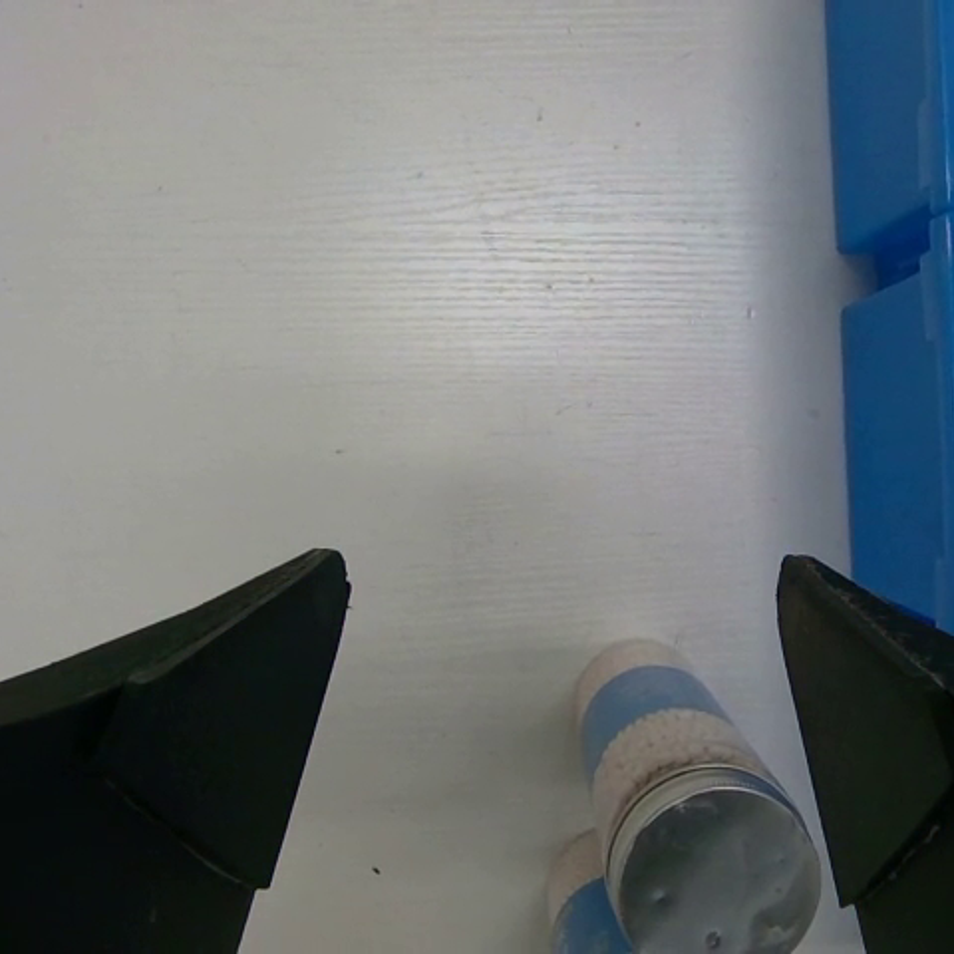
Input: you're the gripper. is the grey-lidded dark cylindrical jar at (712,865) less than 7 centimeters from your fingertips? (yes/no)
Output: No
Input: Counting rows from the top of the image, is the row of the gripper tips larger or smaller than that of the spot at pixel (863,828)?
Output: Smaller
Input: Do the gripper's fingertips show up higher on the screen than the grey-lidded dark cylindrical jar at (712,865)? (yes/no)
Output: Yes
